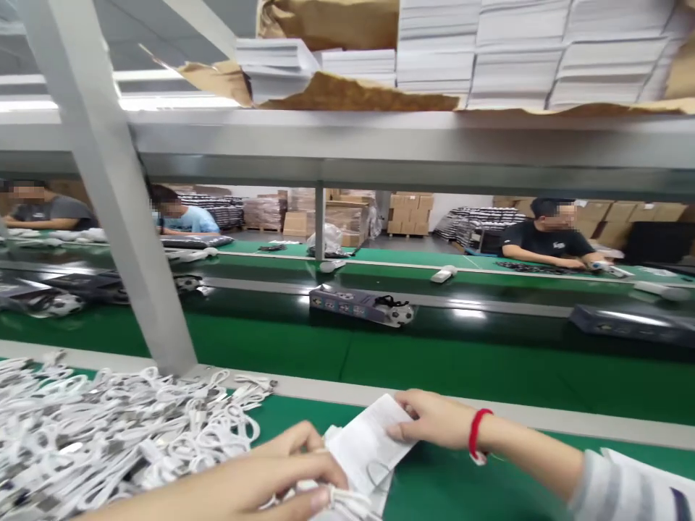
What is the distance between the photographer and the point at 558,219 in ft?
4.001

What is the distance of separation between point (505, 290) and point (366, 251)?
105.3 centimetres

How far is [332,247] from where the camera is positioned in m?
1.220

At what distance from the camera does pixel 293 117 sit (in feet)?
0.808

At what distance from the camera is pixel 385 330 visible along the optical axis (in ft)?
1.854

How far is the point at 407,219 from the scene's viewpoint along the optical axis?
5.347 metres

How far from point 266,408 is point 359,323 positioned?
0.999ft

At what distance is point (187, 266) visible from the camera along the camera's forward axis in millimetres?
1309

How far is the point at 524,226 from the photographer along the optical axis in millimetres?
1466

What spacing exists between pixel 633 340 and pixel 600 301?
0.737 meters

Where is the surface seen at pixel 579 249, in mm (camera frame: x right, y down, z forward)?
(1512, -97, 1369)

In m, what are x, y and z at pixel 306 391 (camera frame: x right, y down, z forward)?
(-0.065, 0.282, 0.376)

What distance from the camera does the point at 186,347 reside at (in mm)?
417

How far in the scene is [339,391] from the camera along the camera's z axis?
0.370 m

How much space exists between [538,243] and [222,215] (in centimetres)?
667.1

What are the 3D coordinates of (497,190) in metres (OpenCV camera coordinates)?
(0.725, -0.449, 1.043)
